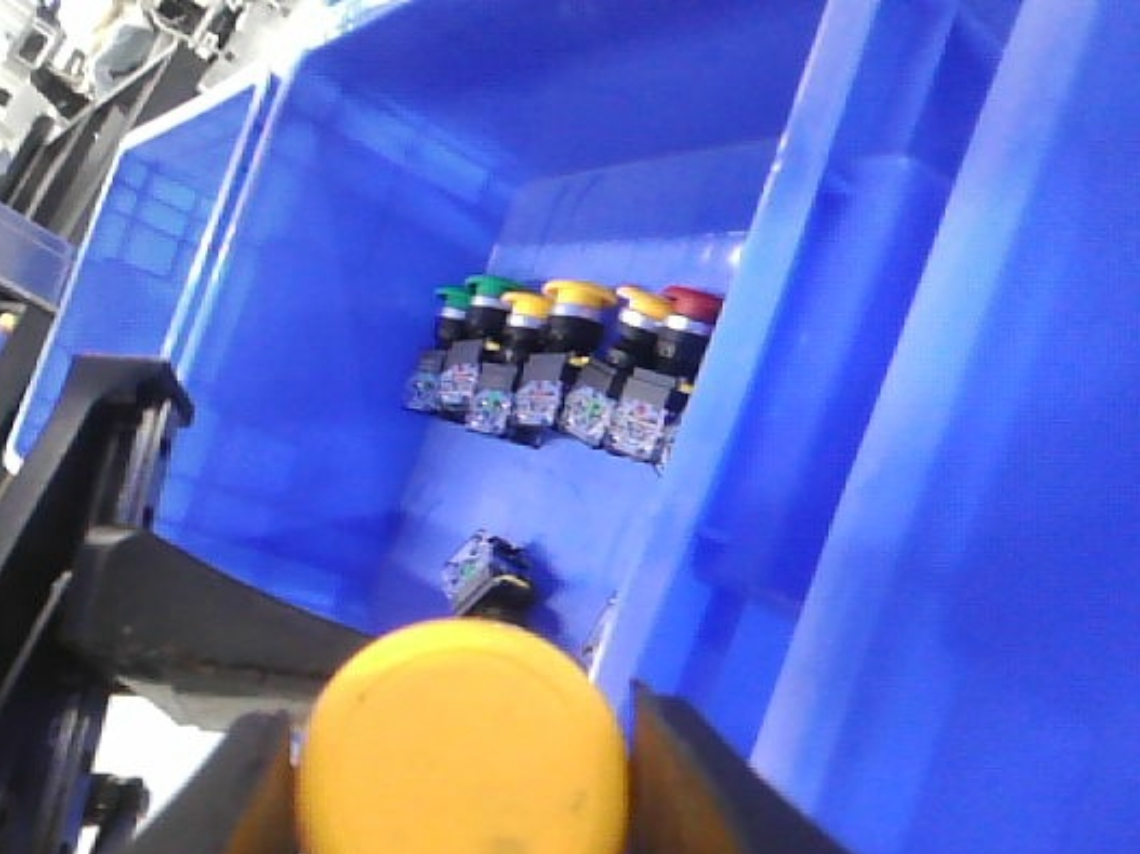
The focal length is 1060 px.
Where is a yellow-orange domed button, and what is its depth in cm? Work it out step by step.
Position in the image: (464, 755)
Edge pixels: (299, 795), (626, 795)
Apparent size = 626 - 299 = 327 px
Real size: about 3.3 cm
Distance from the camera = focal length * real size / apparent size = 1060 * 3.3 / 327 = 10.7 cm
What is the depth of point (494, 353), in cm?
58.3
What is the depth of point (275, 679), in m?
0.17
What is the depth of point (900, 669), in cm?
18.5
